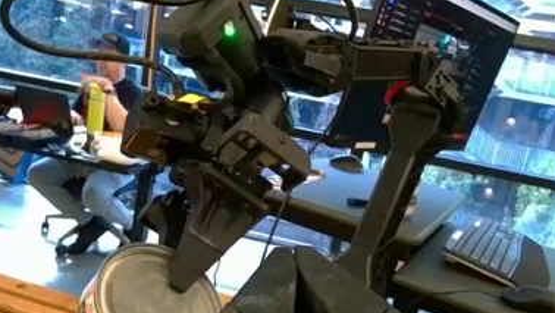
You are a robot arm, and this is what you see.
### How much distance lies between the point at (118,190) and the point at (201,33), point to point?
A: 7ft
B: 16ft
A

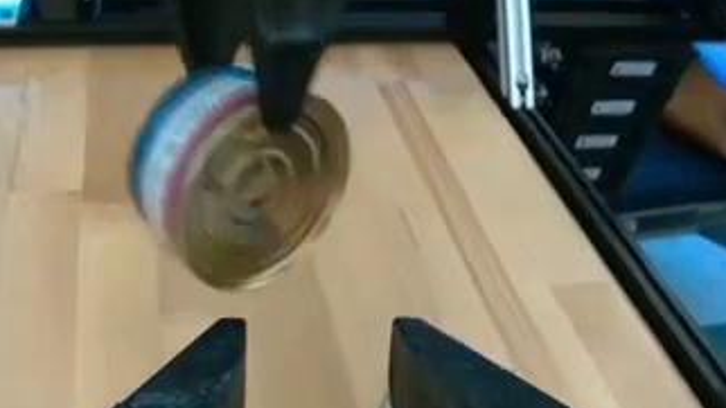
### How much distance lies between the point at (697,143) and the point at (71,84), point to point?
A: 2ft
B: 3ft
B

